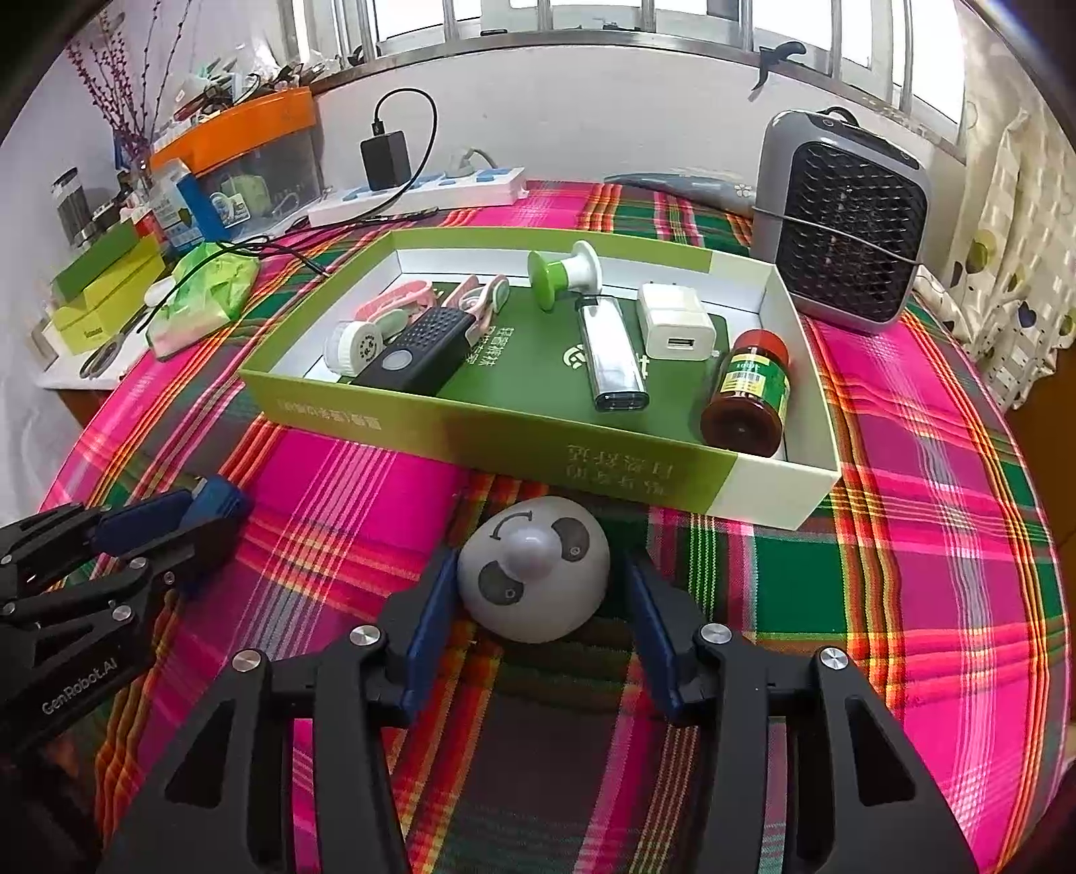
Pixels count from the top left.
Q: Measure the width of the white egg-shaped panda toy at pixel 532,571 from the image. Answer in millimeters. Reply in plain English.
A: To fit around the white egg-shaped panda toy at pixel 532,571, the fingers should spread 44mm.
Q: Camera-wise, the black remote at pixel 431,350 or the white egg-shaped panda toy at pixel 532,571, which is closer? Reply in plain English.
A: Comparing how far the black remote at pixel 431,350 and the white egg-shaped panda toy at pixel 532,571 are from the camera, the nearer is the white egg-shaped panda toy.
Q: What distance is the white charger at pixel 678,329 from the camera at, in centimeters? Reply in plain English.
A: Seen from the camera, the white charger at pixel 678,329 lies at a depth of 17.1cm.
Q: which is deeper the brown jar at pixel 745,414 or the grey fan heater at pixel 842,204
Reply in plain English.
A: Between the brown jar at pixel 745,414 and the grey fan heater at pixel 842,204, the greater distance from the camera belongs to the grey fan heater.
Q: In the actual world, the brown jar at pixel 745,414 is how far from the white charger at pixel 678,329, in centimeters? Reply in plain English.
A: The 3D distance between the brown jar at pixel 745,414 and the white charger at pixel 678,329 comes to 6.1cm.
